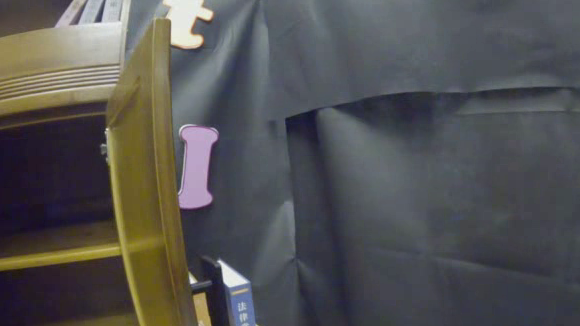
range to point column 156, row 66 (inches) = 6.4
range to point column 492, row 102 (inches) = 21.9
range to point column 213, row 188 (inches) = 45.6
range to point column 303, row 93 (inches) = 40.4
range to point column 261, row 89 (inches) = 51.1
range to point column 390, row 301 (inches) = 28.3
